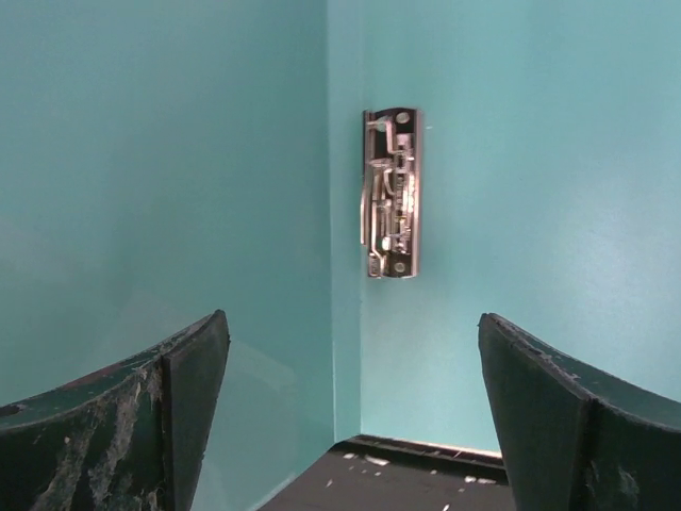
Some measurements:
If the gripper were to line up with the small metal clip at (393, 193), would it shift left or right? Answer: right
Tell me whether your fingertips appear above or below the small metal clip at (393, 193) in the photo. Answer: below
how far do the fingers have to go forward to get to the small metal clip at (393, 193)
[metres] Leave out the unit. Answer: 0.121
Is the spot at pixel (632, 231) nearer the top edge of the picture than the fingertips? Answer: yes
